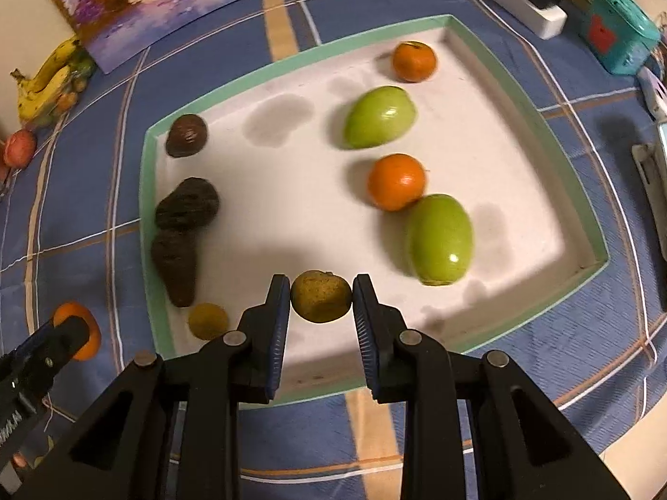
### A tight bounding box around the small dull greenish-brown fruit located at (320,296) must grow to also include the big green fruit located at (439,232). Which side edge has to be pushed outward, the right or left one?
right

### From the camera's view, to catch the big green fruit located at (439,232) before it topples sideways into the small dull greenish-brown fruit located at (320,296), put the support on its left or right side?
left

